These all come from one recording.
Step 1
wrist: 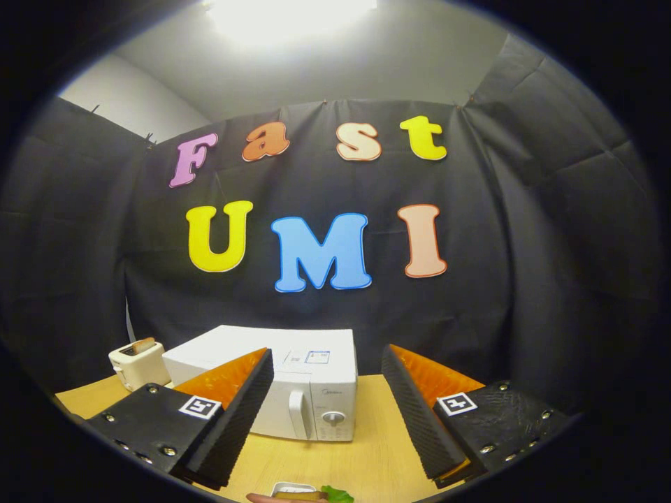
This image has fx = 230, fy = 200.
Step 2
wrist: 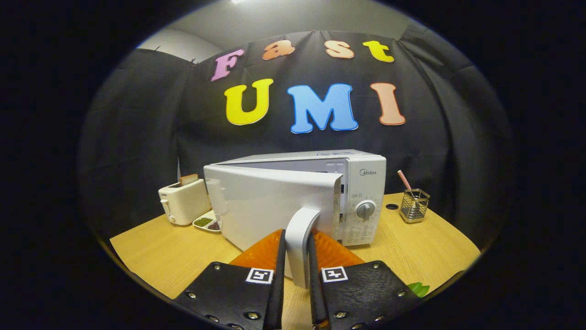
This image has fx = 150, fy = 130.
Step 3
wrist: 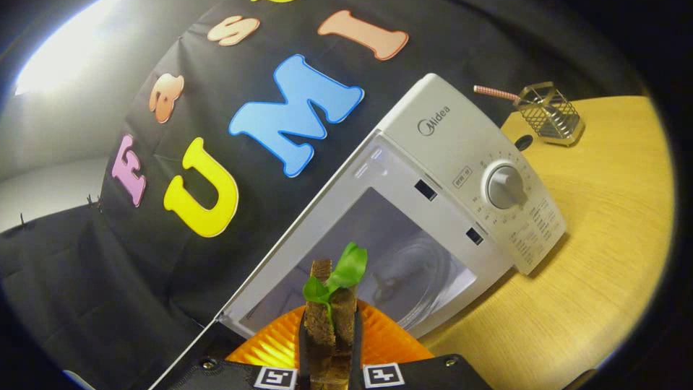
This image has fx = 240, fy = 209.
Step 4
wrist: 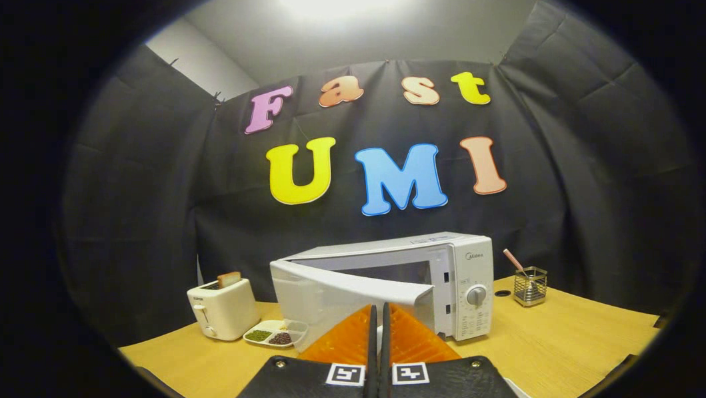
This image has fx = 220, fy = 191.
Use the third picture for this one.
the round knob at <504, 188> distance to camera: 16.7 cm
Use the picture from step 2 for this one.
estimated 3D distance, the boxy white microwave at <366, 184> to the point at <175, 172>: 119.0 cm
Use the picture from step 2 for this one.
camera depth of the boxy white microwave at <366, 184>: 26.1 cm
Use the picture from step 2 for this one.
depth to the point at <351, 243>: 30.0 cm
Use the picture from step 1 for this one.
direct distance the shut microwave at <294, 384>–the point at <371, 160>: 86.0 cm
